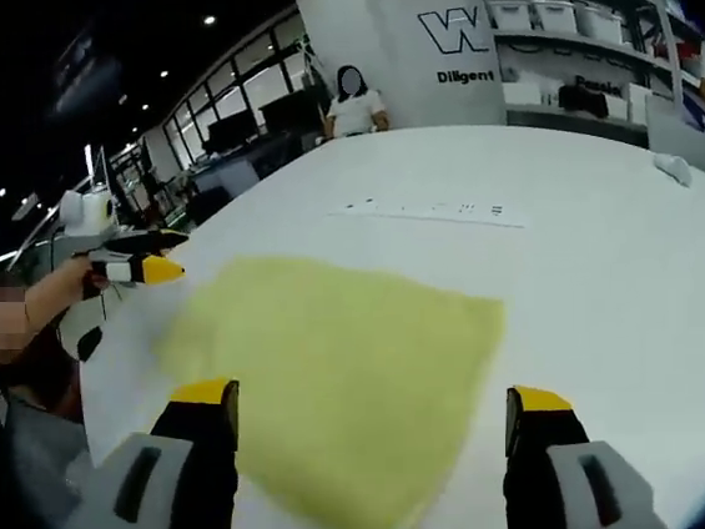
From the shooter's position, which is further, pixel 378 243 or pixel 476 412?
pixel 378 243

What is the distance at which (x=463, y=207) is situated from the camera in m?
0.329

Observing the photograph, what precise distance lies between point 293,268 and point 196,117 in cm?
575.0

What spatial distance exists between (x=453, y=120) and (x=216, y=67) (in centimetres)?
400.6

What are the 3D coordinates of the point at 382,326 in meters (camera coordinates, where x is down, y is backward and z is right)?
(0.052, -0.215, 0.025)

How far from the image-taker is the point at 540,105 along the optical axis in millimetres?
1139

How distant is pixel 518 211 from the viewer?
0.950ft

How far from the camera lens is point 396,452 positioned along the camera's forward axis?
0.433 ft

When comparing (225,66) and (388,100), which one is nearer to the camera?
(388,100)

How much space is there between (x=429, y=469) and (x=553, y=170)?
0.497 meters

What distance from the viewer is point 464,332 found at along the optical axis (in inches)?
7.34

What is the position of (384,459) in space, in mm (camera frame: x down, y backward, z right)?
(121, -130, 19)

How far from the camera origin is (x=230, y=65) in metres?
3.043

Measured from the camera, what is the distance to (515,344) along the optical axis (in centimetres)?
16.3

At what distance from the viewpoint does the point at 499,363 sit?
0.516 feet

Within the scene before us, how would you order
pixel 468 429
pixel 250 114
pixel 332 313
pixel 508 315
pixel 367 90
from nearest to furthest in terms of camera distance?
pixel 468 429, pixel 508 315, pixel 332 313, pixel 367 90, pixel 250 114

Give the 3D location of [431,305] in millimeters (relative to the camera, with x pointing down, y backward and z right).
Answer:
(35, -218, 67)

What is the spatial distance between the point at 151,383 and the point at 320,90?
8.383ft

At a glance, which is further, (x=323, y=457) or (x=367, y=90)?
(x=367, y=90)

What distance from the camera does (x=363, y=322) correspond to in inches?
8.78

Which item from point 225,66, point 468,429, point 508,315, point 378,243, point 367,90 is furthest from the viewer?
point 225,66

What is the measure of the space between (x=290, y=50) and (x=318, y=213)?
3642mm

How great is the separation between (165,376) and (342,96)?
227.7cm
